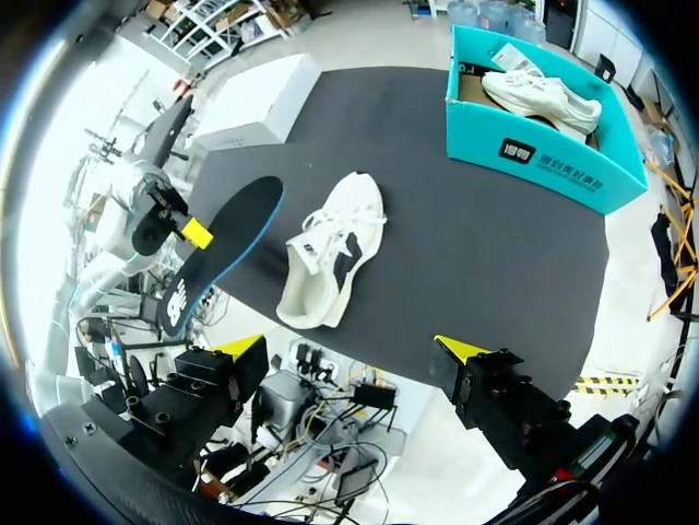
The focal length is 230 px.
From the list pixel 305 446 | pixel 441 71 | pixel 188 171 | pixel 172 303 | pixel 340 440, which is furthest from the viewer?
pixel 188 171

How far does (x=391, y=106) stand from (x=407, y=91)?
2.68 inches

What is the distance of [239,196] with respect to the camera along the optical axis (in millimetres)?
287

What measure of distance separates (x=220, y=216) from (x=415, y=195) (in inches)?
12.94

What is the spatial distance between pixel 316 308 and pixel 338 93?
0.545m

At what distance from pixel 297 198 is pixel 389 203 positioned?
20.5 cm

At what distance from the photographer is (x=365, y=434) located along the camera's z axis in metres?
0.820

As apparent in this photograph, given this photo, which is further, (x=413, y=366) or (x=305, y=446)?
(x=305, y=446)

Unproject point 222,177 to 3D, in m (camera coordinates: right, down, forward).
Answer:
(-0.401, -0.250, 0.609)

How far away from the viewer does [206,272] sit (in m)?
0.237

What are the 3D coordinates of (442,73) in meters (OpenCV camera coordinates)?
(0.235, -0.472, 0.418)

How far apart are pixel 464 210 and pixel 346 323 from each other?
0.296 metres

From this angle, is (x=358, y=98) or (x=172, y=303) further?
(x=358, y=98)

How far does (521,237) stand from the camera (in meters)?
0.327

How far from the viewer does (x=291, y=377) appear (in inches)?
42.68

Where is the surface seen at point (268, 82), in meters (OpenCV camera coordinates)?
(-0.234, -0.492, 0.480)

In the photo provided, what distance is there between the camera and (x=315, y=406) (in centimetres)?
100.2

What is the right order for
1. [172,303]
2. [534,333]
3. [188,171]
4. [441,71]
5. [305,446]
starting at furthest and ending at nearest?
[188,171] > [305,446] > [441,71] > [534,333] > [172,303]

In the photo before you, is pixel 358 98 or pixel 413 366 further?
pixel 358 98

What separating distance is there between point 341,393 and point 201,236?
41.48 inches

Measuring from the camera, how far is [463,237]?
0.365 meters

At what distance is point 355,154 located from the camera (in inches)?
18.04

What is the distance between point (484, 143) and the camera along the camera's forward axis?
0.300 meters
